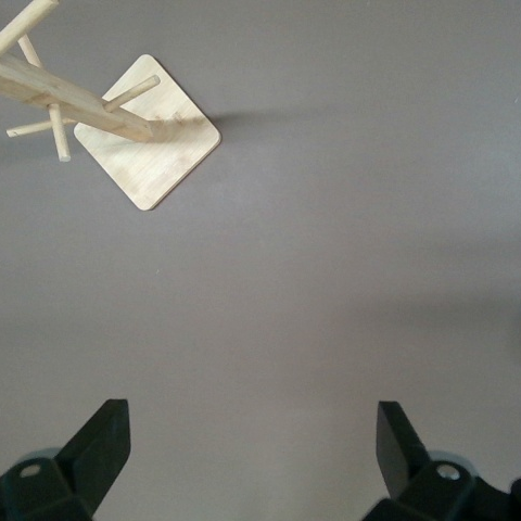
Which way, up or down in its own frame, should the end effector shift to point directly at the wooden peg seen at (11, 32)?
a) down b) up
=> b
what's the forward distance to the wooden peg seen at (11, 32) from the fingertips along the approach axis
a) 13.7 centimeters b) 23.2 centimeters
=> a
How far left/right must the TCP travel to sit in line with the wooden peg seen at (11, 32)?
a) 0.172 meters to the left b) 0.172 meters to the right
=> a
